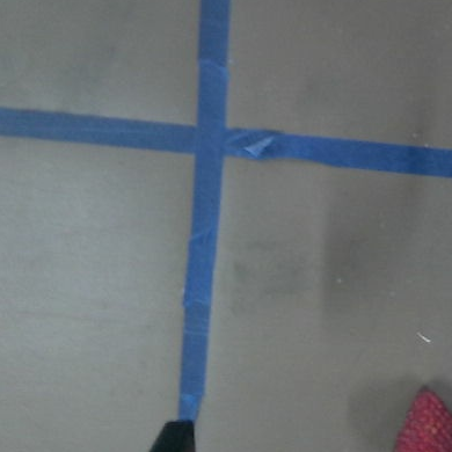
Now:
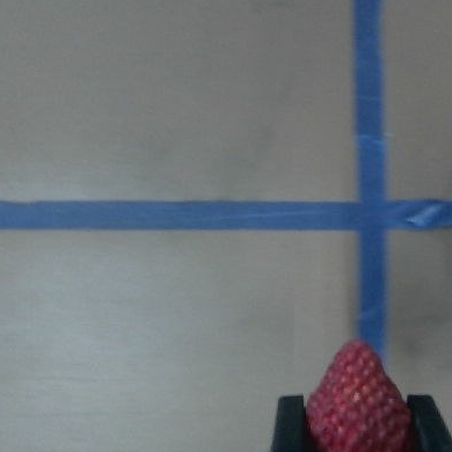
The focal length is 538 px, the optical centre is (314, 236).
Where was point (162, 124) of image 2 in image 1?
[2, 28]
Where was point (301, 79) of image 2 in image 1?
out of view
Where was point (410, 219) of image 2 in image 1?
[247, 148]
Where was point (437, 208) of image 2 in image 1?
[275, 139]
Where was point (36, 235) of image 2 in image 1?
out of view
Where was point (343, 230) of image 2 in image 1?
[178, 152]
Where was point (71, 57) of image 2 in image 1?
out of view
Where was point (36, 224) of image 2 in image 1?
out of view
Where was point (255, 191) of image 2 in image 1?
[95, 106]
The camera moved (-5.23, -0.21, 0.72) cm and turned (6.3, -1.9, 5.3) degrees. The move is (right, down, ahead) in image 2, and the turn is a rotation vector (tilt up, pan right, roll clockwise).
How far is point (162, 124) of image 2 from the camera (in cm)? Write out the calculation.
In image 1: (2, 28)
Lens distortion: small
With the camera's turn undone = (2, 28) rotated by (-6.3, 1.9, -5.3) degrees = (21, 124)
Disparity in x = 21 - 162 = -141 px
Pixels from centre = 21 - 314 = -293 px
Depth = (focal length · move right - pixels from centre · move ahead) / disparity = (538 · (-5.23) - (-293) · 0.72) / (-141) = (-2813.74 - (-210.96)) / (-141) = -2602.78 / (-141) = 18.5 cm
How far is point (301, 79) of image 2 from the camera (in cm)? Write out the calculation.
In image 1: out of view, so can't triangulate
Estimated depth ≈ 17.9 cm
